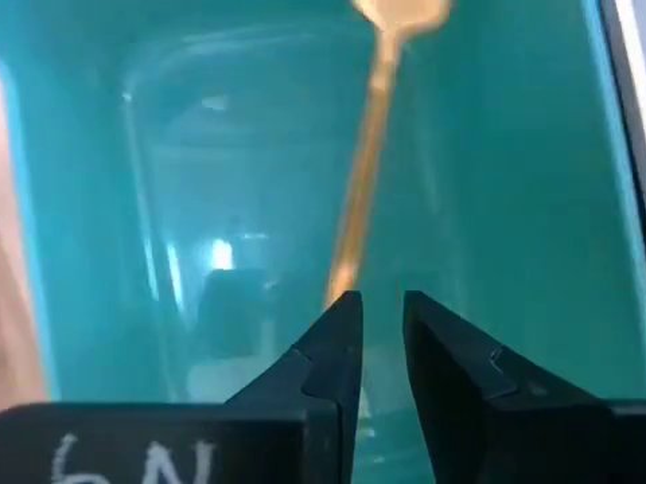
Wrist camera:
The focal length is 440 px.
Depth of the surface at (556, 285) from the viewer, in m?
0.123 metres
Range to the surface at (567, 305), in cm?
12.0 centimetres
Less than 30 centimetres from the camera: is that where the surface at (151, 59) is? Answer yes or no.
yes
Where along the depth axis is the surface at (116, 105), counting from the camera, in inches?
6.5 inches
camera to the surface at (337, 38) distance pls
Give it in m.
0.174 metres
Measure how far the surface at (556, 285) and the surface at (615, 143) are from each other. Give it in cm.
4.3 centimetres
